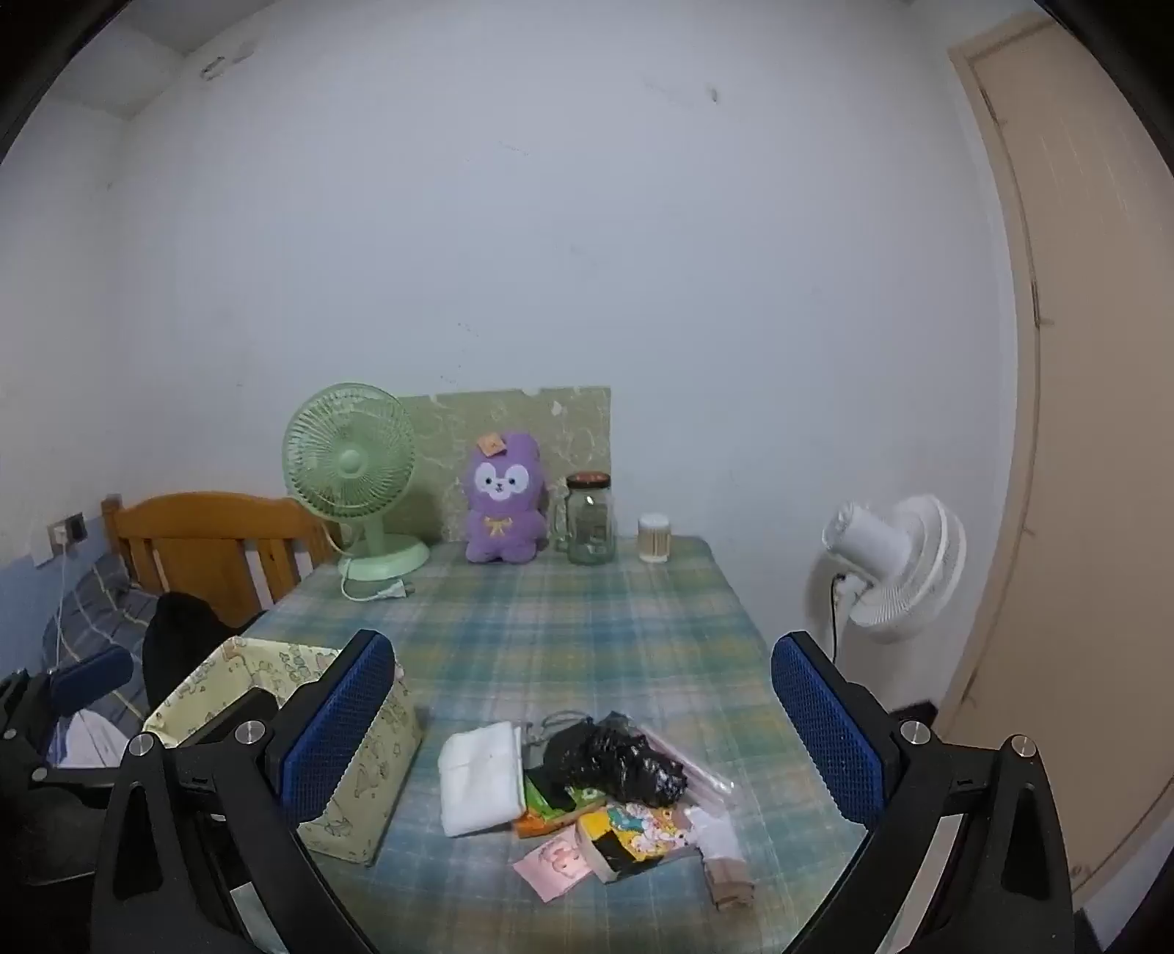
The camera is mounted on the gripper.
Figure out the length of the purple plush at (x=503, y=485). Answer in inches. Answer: 8.7
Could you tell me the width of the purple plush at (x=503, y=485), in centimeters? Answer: 12.0
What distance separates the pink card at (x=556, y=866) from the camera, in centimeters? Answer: 23.3
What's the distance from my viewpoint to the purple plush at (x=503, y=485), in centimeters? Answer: 74.4
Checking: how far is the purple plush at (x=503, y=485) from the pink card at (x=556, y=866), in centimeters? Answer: 59.2
